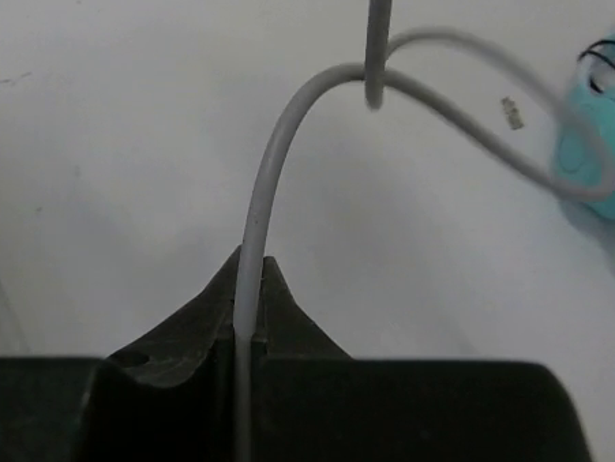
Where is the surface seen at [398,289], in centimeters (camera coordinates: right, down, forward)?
(5.9, 3.8, 35.7)

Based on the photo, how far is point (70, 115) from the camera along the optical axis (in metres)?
0.42

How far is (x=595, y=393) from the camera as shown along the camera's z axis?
0.33 meters

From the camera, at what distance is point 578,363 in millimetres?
337

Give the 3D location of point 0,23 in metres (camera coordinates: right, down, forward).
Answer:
(-0.283, -0.191, 0.464)

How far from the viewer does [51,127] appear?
0.41m

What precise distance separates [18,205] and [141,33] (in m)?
0.18

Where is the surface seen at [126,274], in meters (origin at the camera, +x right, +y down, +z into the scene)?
(-0.124, 0.030, 0.361)

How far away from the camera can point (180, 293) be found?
0.35m

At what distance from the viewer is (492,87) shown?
0.43 metres

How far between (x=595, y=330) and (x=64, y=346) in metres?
0.34

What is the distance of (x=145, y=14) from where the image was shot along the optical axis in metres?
0.47

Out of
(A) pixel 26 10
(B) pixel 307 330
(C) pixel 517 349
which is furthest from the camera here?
(A) pixel 26 10

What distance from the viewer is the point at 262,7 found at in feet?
1.54

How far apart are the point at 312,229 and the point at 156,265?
0.363 feet

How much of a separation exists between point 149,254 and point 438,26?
307mm

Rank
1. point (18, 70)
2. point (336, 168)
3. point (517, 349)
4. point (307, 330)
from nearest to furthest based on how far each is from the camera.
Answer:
point (307, 330) < point (517, 349) < point (336, 168) < point (18, 70)

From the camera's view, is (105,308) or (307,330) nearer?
(307,330)

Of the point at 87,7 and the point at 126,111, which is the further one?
the point at 87,7

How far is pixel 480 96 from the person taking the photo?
42.5 centimetres

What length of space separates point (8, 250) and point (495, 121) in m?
0.37

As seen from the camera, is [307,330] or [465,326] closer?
[307,330]

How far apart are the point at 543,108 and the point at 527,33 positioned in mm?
80
